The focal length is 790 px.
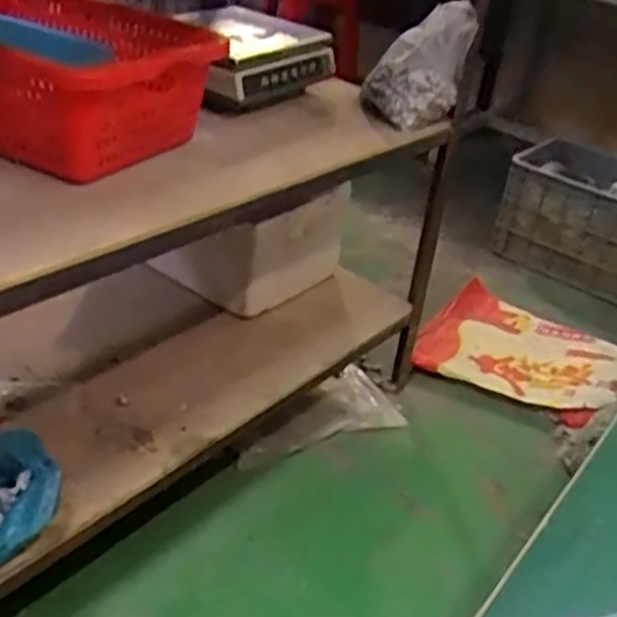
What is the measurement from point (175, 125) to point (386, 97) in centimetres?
42.8

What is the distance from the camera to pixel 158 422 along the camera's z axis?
1.236m

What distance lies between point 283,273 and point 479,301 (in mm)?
779

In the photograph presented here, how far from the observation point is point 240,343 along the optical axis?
145.9 centimetres

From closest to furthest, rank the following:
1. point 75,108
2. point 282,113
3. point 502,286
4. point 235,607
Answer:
point 75,108 → point 235,607 → point 282,113 → point 502,286

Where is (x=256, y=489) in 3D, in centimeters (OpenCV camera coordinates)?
(-9.0, 31.4, 136.7)

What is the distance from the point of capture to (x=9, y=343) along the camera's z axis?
53.73 inches

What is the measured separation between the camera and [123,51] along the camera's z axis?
1.244m

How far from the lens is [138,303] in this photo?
1583 millimetres

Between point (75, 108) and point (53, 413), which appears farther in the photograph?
point (53, 413)

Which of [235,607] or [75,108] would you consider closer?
[75,108]

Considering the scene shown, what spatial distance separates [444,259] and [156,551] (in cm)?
135.5

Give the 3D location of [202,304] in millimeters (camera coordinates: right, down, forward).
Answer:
(-208, -7, 1555)

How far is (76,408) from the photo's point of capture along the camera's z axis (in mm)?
1236

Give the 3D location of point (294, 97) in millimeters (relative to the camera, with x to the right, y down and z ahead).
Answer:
(-27, -398, 1514)

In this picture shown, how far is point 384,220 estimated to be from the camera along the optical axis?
2.597m

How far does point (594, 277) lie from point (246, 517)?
4.017 feet

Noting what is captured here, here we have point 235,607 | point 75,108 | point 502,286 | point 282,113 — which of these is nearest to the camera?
point 75,108

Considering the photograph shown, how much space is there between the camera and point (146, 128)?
1.225 meters

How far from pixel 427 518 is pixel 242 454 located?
36.0 centimetres

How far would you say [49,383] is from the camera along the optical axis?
4.213 ft

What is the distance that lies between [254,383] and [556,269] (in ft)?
3.938

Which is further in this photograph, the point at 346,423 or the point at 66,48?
the point at 346,423
